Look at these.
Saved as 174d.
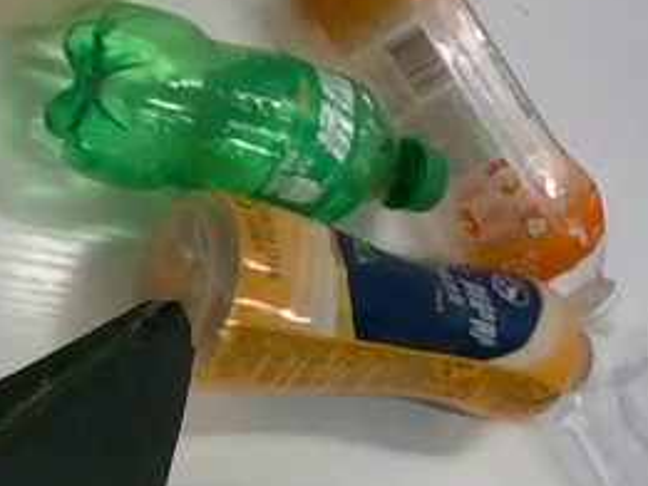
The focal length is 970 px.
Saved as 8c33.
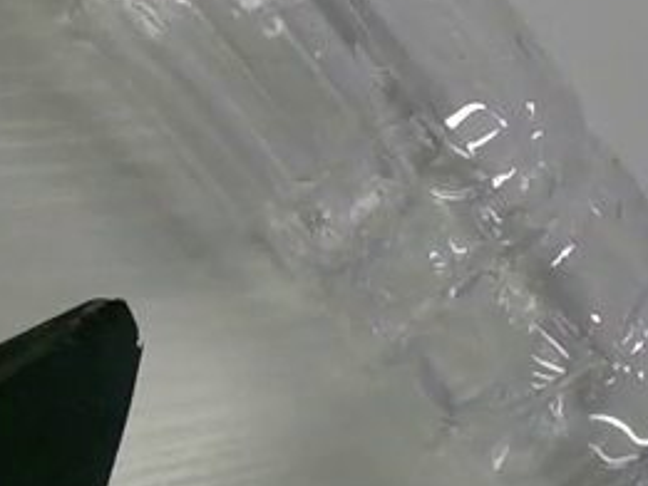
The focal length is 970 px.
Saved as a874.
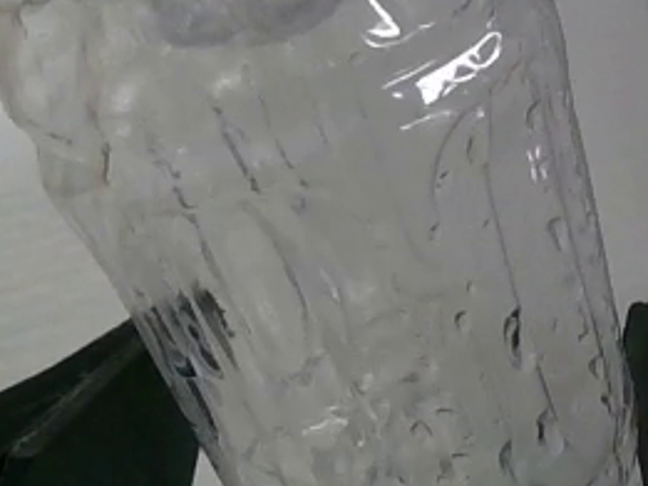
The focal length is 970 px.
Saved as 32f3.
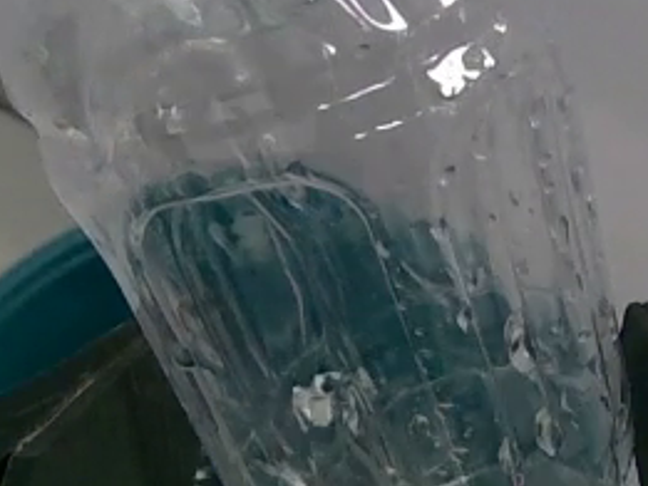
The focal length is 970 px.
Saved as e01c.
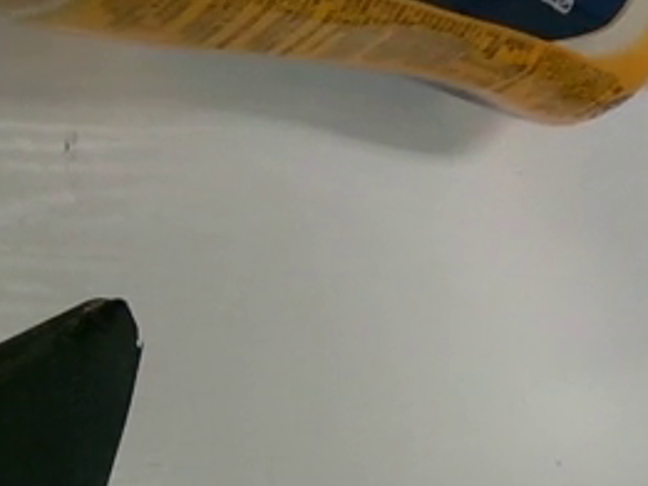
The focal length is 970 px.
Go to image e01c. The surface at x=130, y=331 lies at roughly 6 inches from the camera.
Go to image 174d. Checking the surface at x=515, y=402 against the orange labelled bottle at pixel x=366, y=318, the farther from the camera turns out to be the surface at x=515, y=402.
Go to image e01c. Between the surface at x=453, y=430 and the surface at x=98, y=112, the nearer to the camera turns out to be the surface at x=98, y=112.
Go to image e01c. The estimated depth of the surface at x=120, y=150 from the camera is 8 inches.
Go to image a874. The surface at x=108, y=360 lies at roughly 5 inches from the camera.
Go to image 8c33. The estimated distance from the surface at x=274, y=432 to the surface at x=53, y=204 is 3 inches.
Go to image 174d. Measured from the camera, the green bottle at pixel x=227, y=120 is 13 inches away.
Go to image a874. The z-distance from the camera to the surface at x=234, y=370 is 5 inches.
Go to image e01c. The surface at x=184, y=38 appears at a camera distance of 7 inches.
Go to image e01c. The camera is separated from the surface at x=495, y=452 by 12 inches.
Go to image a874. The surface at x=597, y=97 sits 20 inches from the camera.
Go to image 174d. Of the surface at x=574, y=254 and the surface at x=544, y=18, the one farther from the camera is the surface at x=544, y=18.
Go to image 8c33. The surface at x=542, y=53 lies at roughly 9 inches from the camera.
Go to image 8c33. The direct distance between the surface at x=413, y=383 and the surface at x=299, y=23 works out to 3 inches.
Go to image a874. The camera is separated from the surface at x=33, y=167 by 13 inches.
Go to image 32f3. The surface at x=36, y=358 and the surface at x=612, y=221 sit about 15 inches from each other.
